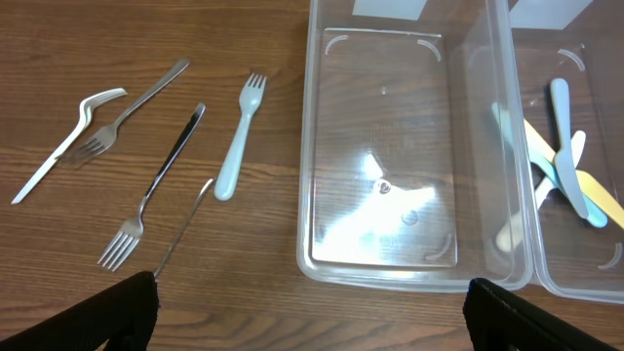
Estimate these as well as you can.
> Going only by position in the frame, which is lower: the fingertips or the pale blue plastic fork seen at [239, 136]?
the fingertips
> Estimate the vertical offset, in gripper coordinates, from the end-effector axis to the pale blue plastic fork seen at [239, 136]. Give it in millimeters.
47 millimeters down
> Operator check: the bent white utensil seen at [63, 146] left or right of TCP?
left
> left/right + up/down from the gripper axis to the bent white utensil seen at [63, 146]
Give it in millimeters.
279 millimeters left and 52 millimeters down
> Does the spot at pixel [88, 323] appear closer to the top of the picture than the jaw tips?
no
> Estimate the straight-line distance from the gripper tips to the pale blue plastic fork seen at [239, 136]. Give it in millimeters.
292 millimeters
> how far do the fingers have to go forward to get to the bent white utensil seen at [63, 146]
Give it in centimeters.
25.9 centimeters
